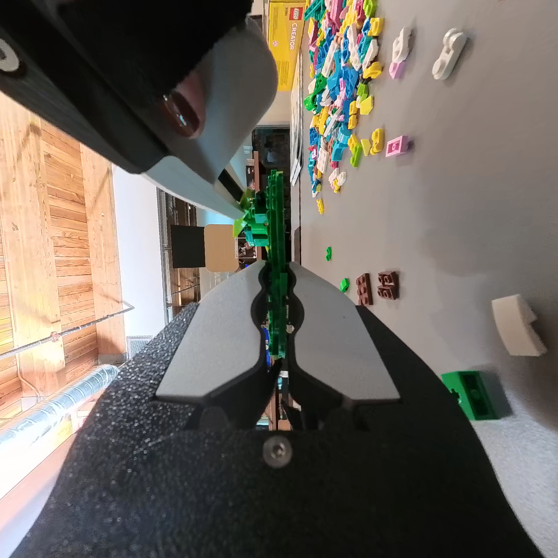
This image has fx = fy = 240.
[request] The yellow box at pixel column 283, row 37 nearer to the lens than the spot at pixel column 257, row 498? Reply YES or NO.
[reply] NO
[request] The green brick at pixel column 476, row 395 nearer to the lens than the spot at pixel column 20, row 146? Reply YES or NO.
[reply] YES
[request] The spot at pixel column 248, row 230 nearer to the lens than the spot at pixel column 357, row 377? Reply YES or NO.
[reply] NO
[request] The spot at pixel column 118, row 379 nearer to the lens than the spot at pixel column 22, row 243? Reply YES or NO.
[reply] YES
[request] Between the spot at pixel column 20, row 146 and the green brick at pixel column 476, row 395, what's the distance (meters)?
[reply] 3.766 m
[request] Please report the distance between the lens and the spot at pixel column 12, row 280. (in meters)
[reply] 2.481 m
